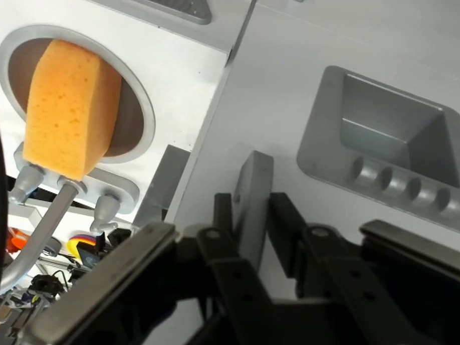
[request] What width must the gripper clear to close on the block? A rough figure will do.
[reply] 0.08 m.
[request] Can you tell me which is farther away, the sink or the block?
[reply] The sink.
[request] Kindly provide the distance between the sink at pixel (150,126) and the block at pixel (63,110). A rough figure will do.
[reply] 0.08 m.
